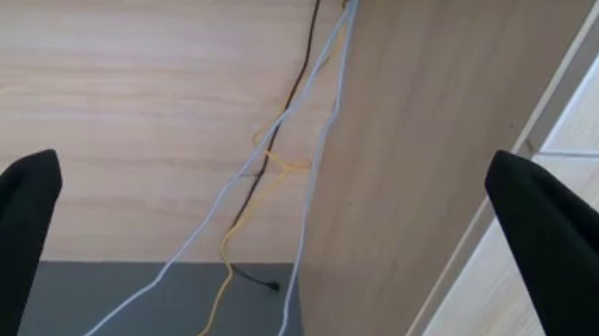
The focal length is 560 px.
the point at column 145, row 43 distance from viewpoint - 88.0 cm
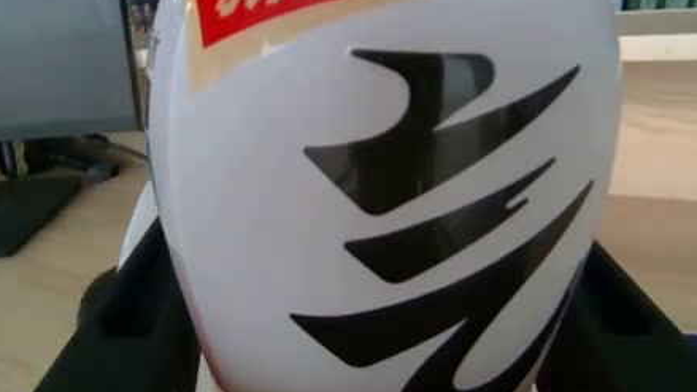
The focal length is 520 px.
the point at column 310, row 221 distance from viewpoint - 6.3 cm
